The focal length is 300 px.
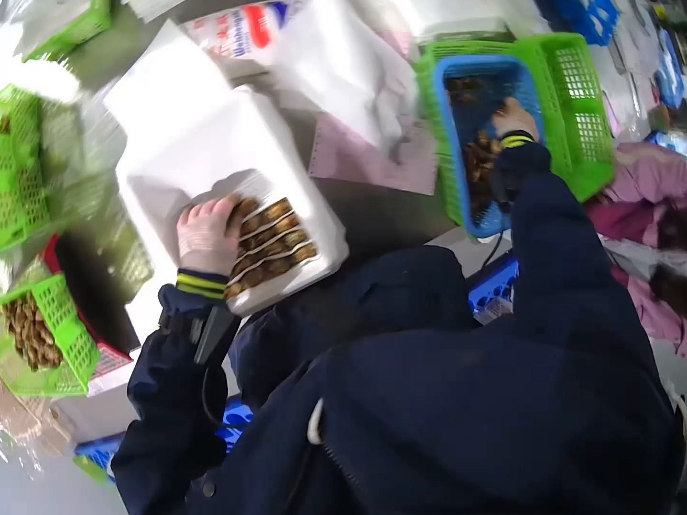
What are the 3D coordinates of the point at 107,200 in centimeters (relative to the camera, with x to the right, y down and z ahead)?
(-43.2, -10.6, 40.7)

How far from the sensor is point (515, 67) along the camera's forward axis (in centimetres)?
38.4

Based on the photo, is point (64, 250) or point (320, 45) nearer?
point (320, 45)

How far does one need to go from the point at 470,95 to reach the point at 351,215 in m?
0.322

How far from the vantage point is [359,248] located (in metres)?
0.564

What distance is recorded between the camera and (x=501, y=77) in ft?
1.382

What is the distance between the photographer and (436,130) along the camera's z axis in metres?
0.463

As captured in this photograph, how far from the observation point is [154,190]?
0.344 meters

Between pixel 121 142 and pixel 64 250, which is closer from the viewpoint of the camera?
pixel 121 142

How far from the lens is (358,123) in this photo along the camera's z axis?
44.9 centimetres

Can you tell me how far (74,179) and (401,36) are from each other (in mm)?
664

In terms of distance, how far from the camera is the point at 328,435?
0.544 feet

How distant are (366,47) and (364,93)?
8.2 centimetres

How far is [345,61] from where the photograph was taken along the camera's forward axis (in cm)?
39.2

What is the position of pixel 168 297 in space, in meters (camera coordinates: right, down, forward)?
(-0.205, 0.048, 0.302)

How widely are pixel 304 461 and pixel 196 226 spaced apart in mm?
300

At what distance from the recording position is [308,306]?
41.3cm

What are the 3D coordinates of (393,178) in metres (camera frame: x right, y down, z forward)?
(0.091, -0.141, 0.514)

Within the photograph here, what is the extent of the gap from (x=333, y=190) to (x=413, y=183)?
153mm

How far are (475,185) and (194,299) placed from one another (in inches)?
19.28
